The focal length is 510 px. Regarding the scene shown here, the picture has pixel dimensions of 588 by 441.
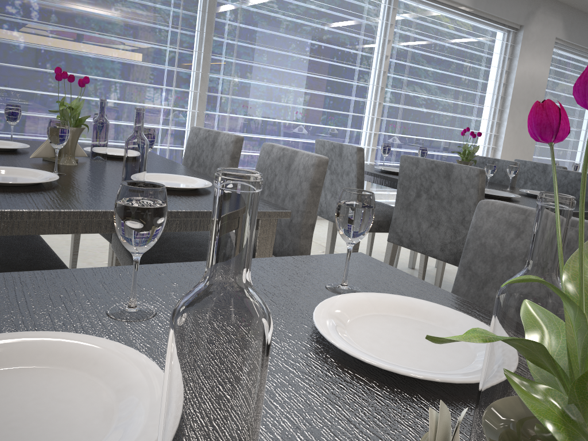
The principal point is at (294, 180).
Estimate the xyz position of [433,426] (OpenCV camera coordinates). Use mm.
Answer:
(68, 119, 245)

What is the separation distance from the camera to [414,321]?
61cm

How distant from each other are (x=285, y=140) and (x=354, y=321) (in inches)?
146

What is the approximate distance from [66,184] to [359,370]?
938mm

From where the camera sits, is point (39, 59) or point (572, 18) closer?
point (39, 59)

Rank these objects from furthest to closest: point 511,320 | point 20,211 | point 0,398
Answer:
point 20,211 > point 0,398 > point 511,320

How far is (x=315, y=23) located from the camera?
4218 millimetres

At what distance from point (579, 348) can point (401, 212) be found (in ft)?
6.37

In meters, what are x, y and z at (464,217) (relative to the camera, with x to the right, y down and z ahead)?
(0.63, 0.14, 1.87)

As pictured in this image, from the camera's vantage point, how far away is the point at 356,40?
4.48 metres

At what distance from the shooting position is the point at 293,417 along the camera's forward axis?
39 centimetres

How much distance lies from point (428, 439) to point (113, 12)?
3444 mm

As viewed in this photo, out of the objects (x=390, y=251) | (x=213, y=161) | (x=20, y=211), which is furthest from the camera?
(x=390, y=251)

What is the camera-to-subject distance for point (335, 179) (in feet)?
7.84

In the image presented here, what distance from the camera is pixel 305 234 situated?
4.60ft

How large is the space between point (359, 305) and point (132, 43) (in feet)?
10.7

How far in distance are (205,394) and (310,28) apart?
13.8 feet

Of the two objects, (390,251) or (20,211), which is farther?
(390,251)

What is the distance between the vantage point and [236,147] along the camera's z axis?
1.90m

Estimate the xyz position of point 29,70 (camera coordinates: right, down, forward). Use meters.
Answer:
(-1.64, -0.68, 3.15)

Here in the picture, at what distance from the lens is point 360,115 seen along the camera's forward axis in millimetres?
4656

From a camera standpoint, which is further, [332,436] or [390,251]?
[390,251]

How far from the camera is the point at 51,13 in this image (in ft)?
10.4
